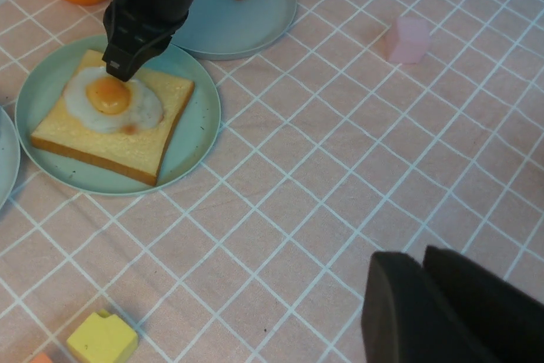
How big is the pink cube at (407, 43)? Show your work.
Actual size ≈ 5.6 cm
Edge pixels: (407, 17), (407, 63)
Size in pixels = 63 - 17 = 46 px
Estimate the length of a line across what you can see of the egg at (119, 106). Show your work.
Actual size ≈ 9.6 cm
Edge pixels: (65, 87), (160, 121)
Size in pixels = √((160 - 65)² + (121 - 87)²) = 101 px
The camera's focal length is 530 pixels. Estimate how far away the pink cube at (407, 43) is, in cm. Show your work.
Distance from the camera = focal length × actual size / size in pixels = 530 × 5.6 / 46 = 64.5 cm
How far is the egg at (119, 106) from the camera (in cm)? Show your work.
Distance from the camera = focal length × actual size / size in pixels = 530 × 9.6 / 101 = 50.4 cm
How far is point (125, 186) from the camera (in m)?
0.488
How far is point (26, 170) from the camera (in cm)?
48.7
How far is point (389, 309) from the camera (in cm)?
9.7
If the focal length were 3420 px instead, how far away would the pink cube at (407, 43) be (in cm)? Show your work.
Distance from the camera = focal length × actual size / size in pixels = 3420 × 5.6 / 46 = 416.3 cm
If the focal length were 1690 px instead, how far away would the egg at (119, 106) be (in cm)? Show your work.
Distance from the camera = focal length × actual size / size in pixels = 1690 × 9.6 / 101 = 160.6 cm
